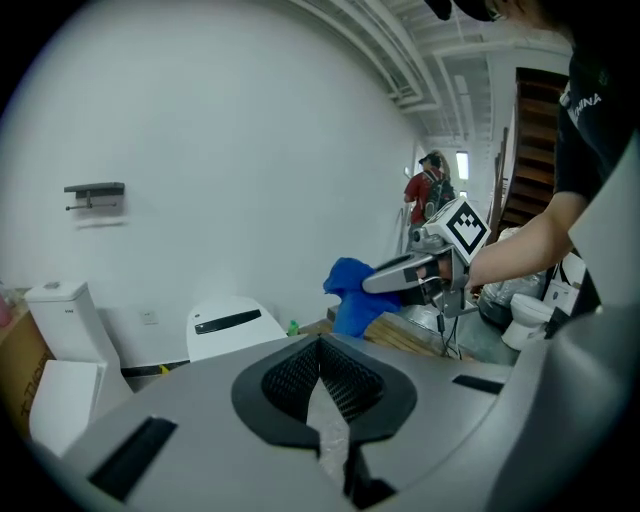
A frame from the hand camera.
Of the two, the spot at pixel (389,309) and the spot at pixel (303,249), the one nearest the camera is the spot at pixel (389,309).
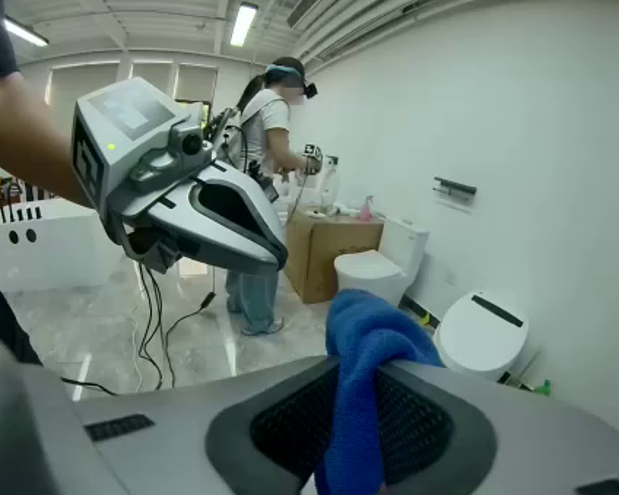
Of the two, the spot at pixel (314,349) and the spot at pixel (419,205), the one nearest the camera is the spot at pixel (314,349).
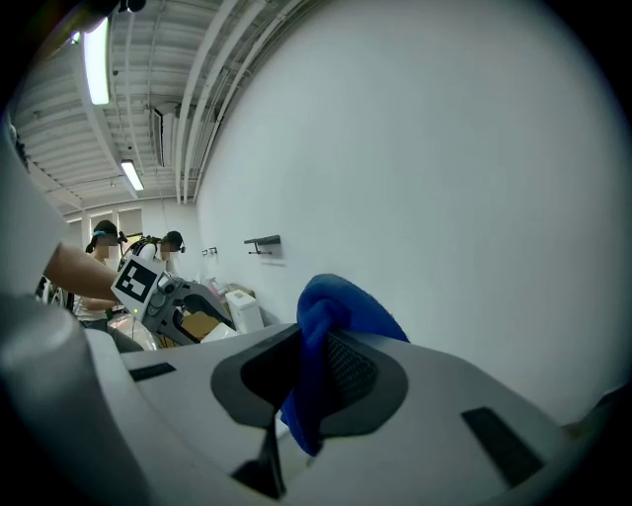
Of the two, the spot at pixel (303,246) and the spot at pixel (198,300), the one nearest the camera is the spot at pixel (198,300).
